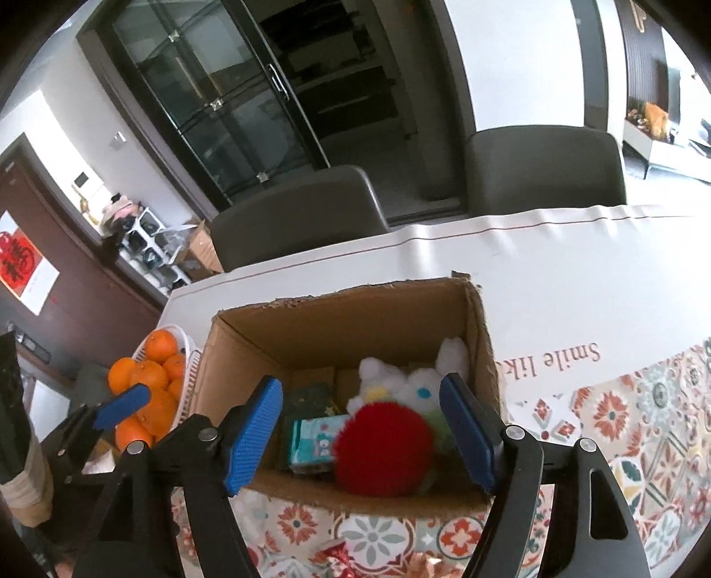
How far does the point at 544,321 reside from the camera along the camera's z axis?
0.278m

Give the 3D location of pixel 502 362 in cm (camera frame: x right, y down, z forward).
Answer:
(16.1, 6.3, 27.4)

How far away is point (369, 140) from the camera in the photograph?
2406 millimetres

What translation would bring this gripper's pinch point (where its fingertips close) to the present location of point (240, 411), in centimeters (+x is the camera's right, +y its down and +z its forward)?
(-4.4, 0.1, -4.3)

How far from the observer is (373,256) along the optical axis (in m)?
0.434

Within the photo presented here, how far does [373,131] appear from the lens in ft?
8.217

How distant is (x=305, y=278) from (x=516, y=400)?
1.206ft

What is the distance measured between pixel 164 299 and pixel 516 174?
7.038ft

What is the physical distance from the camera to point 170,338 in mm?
405

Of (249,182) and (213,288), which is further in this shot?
(249,182)

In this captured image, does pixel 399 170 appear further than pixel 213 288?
Yes

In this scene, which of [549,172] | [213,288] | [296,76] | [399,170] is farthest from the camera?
[296,76]

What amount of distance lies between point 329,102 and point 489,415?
3189 mm

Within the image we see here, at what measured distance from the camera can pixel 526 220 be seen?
365mm

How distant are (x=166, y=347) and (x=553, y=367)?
573mm

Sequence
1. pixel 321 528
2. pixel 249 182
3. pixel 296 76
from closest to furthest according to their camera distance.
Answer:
pixel 321 528 → pixel 249 182 → pixel 296 76

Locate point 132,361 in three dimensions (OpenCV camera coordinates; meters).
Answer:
(-0.431, 0.105, 0.378)

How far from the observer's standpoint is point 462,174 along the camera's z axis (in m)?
1.357

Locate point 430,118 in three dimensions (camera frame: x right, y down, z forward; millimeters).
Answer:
(355, -942, 1112)

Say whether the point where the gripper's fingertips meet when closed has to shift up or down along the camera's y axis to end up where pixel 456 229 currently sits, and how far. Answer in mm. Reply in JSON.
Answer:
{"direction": "up", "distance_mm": 159}

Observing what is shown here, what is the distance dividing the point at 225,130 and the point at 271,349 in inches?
52.97

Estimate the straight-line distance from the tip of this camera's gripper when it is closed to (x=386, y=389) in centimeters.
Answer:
11.1

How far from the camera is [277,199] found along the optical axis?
45.2 centimetres

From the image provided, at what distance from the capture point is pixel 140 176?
109.3cm

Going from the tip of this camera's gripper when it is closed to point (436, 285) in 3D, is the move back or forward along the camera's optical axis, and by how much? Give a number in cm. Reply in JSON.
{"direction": "forward", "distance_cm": 5.2}

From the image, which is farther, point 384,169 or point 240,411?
point 384,169

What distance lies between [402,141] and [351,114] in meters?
0.782
